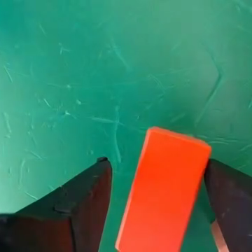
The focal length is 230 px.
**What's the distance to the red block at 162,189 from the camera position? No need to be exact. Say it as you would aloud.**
Ten centimetres

